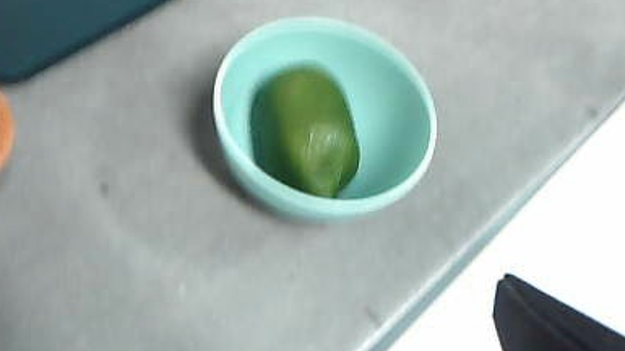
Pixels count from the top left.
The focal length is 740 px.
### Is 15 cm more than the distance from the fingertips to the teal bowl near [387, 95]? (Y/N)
N

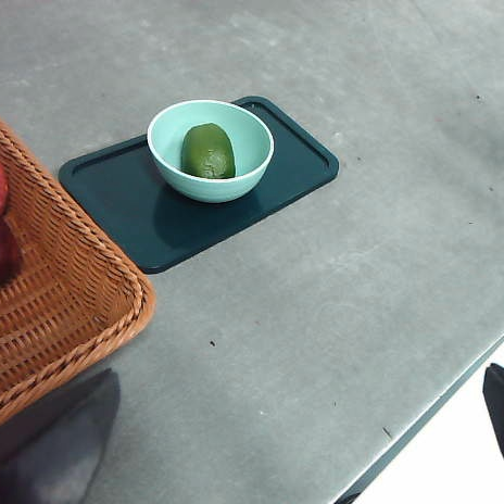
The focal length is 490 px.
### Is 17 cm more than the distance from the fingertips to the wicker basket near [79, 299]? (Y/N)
N

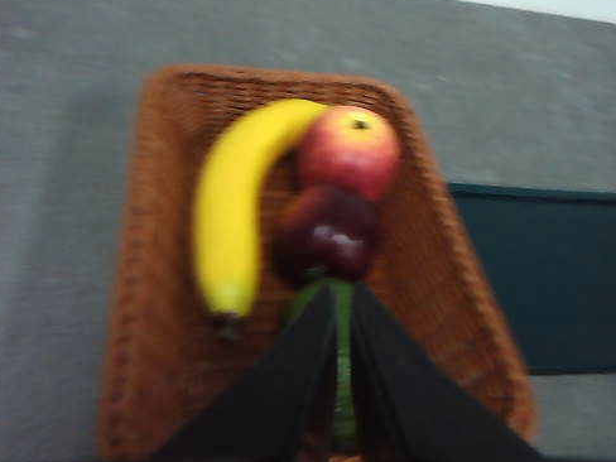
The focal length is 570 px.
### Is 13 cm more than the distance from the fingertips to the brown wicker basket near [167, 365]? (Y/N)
N

